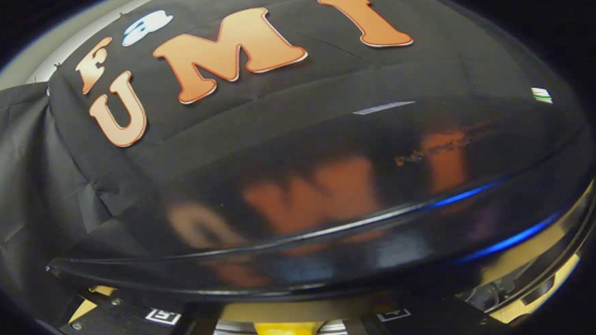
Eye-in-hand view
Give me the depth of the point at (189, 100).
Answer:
53 cm
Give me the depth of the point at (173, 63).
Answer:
48 cm
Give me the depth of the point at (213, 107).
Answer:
54 cm
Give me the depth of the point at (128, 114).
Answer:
55 cm
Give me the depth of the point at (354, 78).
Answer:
49 cm
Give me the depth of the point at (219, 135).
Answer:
57 cm
